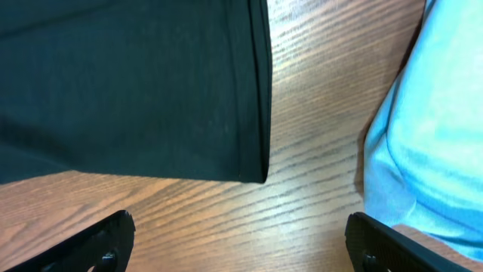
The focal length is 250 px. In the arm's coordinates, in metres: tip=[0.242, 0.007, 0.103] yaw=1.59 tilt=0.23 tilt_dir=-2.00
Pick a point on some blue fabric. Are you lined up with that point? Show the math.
Blue fabric: at (423, 154)
Spot straight below the gripper: (267, 134)
Offset right in the picture ≈ 0.111 m
Offset up in the picture ≈ -0.004 m
Picture right, in the arm's axes = (cos(yaw), sin(yaw)) = (cos(1.59), sin(1.59)) = (-0.019, 1.000)
Picture up, in the arm's axes = (-sin(yaw), cos(yaw)) = (-1.000, -0.019)
Move = offset right × picture right + offset up × picture up = 0.111 × (-0.019, 1.000) + (-0.004) × (-1.000, -0.019) = (0.002, 0.111) m
Goal = tip + move = (0.242, 0.007) + (0.002, 0.111) = (0.244, 0.118) m
Distance to move = √(0.002² + 0.111²) = 0.111 m
Lined up (within 0.02 m)? 0.111 ≥ 0.02, so no
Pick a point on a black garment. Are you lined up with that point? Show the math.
Black garment: at (136, 76)
Spot straight below the gripper: (267, 134)
Offset right in the picture ≈ -0.115 m
Offset up in the picture ≈ 0.042 m
Picture right, in the arm's axes = (cos(yaw), sin(yaw)) = (cos(1.59), sin(1.59)) = (-0.019, 1.000)
Picture up, in the arm's axes = (-sin(yaw), cos(yaw)) = (-1.000, -0.019)
Move = offset right × picture right + offset up × picture up = -0.115 × (-0.019, 1.000) + 0.042 × (-1.000, -0.019) = (-0.040, -0.116) m
Goal = tip + move = (0.242, 0.007) + (-0.040, -0.116) = (0.202, -0.109) m
Distance to move = √((-0.040)² + (-0.116)²) = 0.123 m
Lined up (within 0.02 m)? 0.123 ≥ 0.02, so no
